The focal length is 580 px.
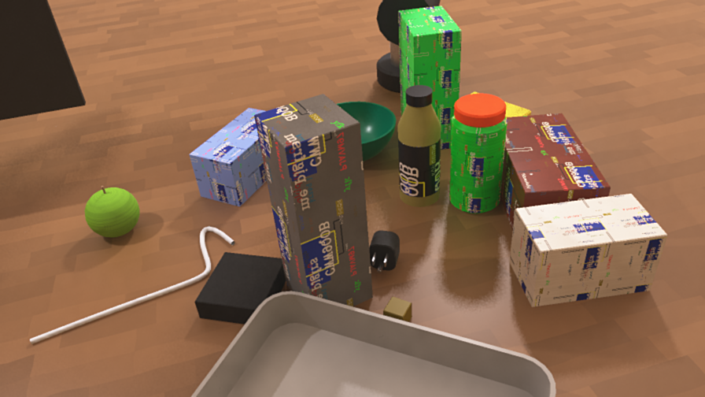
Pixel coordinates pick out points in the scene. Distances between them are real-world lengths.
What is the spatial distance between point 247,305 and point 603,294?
1.154 ft

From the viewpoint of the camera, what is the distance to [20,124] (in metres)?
0.98

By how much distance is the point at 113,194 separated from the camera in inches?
27.16

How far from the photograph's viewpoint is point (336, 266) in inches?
21.69

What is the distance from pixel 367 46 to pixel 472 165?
1.876ft

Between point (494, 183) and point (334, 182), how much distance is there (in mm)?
251

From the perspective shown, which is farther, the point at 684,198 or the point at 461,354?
the point at 684,198

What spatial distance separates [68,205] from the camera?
779 mm

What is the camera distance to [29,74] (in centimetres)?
66.3

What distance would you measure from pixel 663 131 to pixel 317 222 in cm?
57.1

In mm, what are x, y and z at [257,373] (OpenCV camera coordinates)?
(-86, 159, 531)

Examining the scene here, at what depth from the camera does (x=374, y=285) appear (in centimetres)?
61.5

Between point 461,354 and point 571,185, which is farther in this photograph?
point 571,185

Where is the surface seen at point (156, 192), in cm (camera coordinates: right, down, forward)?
(-26.6, -0.8, 78.8)

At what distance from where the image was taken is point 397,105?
0.94 meters

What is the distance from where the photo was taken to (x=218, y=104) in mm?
992

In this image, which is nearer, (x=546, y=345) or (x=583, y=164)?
(x=546, y=345)
